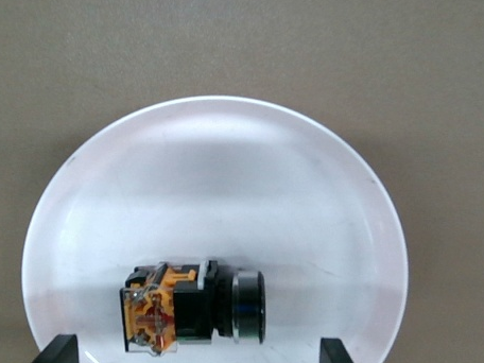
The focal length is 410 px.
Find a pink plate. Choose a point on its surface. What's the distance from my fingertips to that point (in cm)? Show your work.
Where the fingertips would meet: pixel (202, 347), depth ~ 16.4 cm
Pink plate: pixel (206, 154), depth ~ 19.8 cm
Forward = object depth - fingertip depth = 19.8 - 16.4 = 3.4 cm
Right of the fingertips ~ 0.0 cm
Down from the fingertips ~ -8.1 cm
Straight-line distance = sqrt(forward**2 + right**2 + down**2) = sqrt(3.4**2 + 0.0**2 + (-8.1)**2) = 8.8 cm
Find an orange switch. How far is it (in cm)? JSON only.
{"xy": [190, 306], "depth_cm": 18.7}
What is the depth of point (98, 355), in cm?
22.0
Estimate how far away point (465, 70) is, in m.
0.195
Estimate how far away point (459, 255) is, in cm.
21.6
